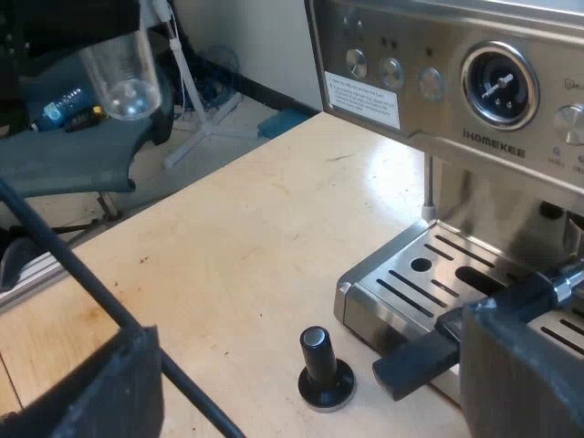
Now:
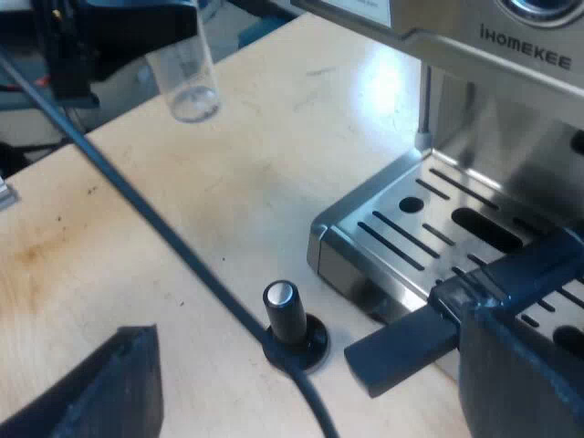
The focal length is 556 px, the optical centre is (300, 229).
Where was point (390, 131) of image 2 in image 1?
[401, 207]
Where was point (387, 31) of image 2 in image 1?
[396, 131]
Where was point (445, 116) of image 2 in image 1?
[446, 192]
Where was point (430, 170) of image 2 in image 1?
[436, 236]
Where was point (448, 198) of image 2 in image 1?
[452, 259]
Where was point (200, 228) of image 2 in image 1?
[239, 289]
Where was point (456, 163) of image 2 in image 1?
[458, 231]
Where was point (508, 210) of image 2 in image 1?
[502, 267]
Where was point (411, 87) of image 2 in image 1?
[417, 169]
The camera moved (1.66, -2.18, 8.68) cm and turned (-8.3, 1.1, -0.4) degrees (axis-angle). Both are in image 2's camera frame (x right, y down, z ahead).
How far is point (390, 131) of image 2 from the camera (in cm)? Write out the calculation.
Same point in image 1: (401, 207)
Lens distortion: small
Corrected for the turn = (401, 207) rotated by (8.3, -1.1, 0.4) degrees = (392, 126)
Disparity in y = 126 - 131 = -5 px, too small to triangulate
Estimated depth: about 57.8 cm
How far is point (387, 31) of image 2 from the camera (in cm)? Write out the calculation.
Same point in image 1: (396, 131)
Lens distortion: small
Corrected for the turn = (396, 131) rotated by (8.3, -1.1, 0.4) degrees = (389, 46)
Disparity in y = 46 - 31 = 15 px
Pixels from centre = 46 - 229 = -183 px
Depth = (focal length * move down - pixels from centre * move ahead) / disparity = (556 * (-2.18) - (-183) * 8.68) / 15 = (-1212.08 - (-1588.44)) / 15 = 376.36 / 15 = 25.1 cm
